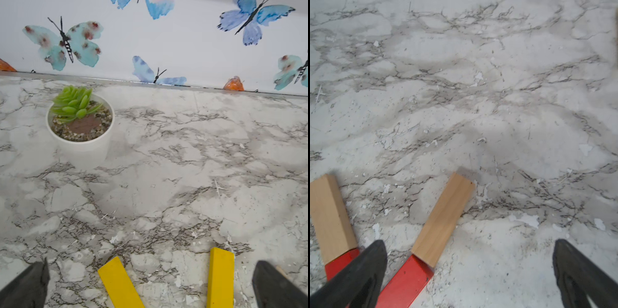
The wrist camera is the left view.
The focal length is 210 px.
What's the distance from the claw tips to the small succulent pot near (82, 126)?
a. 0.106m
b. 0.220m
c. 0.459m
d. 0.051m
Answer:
b
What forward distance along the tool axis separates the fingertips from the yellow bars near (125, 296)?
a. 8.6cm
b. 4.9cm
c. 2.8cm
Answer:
a
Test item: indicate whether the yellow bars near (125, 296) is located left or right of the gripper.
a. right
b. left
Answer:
b
